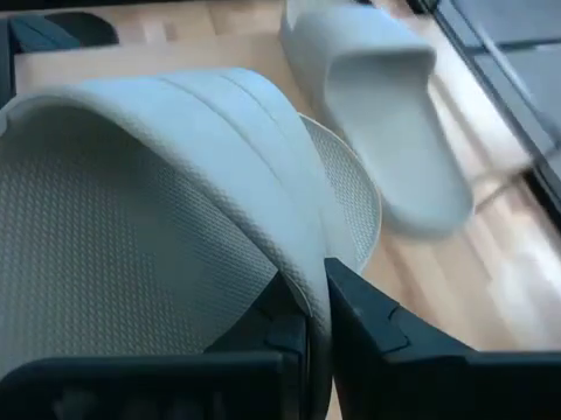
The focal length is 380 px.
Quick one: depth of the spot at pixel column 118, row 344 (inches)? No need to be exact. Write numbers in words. Five inches
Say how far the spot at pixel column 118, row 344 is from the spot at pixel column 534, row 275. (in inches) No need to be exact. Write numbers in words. Nineteen inches
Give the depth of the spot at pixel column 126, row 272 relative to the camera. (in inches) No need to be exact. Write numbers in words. Six inches
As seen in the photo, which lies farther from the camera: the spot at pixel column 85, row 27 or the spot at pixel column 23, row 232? The spot at pixel column 85, row 27
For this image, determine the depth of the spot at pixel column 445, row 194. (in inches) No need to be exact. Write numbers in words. Thirteen inches
